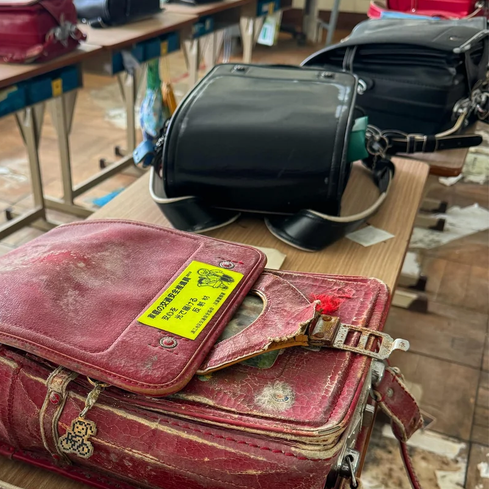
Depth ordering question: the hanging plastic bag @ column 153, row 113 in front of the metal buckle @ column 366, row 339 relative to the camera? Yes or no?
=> No.
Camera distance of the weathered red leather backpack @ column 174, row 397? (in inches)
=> 20.8 inches.
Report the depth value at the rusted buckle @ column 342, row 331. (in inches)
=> 22.2 inches.
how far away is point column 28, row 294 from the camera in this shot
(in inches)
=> 22.7 inches.
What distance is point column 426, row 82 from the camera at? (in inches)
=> 41.3 inches.
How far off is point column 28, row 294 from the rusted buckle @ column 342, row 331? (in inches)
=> 8.1 inches.
